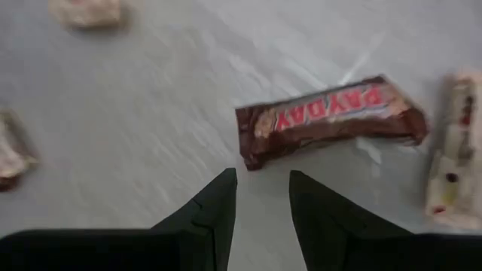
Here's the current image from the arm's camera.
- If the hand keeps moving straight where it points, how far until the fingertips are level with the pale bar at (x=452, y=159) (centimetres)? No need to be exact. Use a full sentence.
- Projected onto the approach axis, the distance from the fingertips to the pale bar at (x=452, y=159) comes to 1 cm.
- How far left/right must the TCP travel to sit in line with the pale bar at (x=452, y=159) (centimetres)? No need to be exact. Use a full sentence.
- The lateral move that lines the hand up with the pale bar at (x=452, y=159) is 9 cm right.
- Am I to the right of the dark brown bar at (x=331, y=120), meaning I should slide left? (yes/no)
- No
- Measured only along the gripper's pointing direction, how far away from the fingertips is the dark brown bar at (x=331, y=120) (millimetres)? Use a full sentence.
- In the pointing direction, the distance still to close between the jaws and the dark brown bar at (x=331, y=120) is 24 mm.
